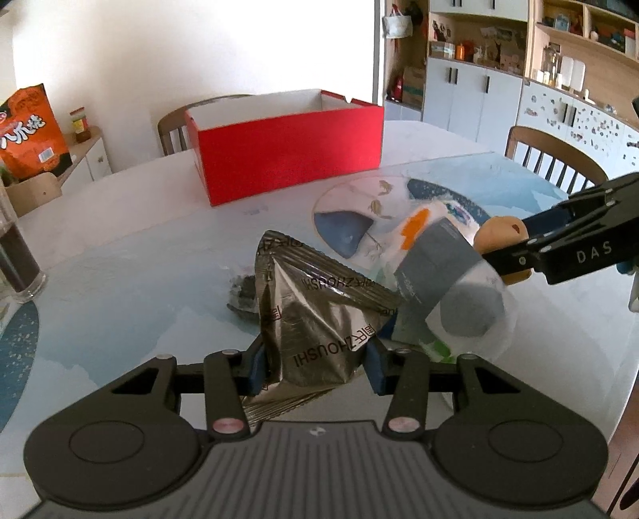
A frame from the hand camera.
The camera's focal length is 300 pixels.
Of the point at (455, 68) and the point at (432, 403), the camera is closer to the point at (432, 403).
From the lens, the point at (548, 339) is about 8.2 inches away.
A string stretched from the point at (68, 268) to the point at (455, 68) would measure 106.9 inches.
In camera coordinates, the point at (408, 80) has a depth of 95.0 inches.
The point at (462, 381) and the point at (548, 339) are 8.6 inches apart.
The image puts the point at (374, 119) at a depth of 15.9 inches.
